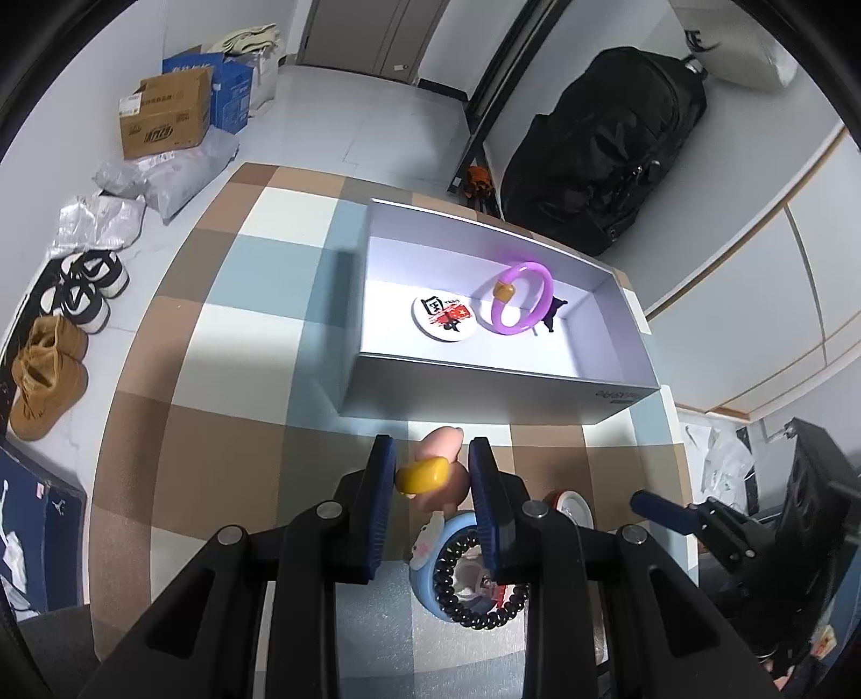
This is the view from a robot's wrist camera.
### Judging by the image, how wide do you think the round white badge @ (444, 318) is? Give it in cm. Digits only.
4.4

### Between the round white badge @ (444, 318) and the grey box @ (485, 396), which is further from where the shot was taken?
round white badge

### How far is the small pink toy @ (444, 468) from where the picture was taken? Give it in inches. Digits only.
4.1

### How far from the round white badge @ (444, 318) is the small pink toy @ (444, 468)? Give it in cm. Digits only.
11.9

